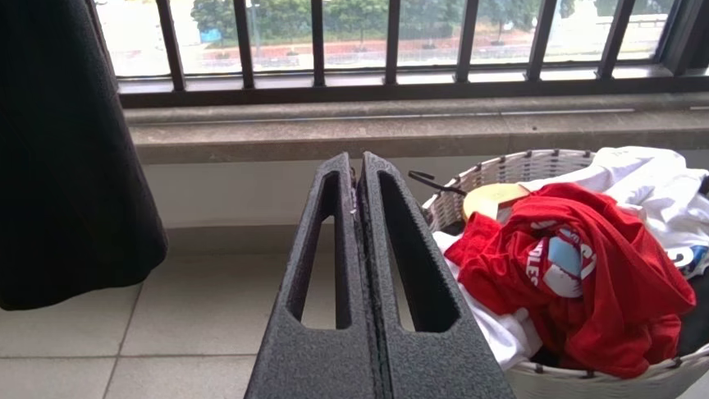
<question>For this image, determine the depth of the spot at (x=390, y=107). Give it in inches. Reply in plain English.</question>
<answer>38.1 inches, roughly.</answer>
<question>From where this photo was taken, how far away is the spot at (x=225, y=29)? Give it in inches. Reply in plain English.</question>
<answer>I'd estimate 36.0 inches.</answer>
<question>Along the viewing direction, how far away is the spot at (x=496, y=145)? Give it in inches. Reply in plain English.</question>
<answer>Its depth is about 36.8 inches.</answer>
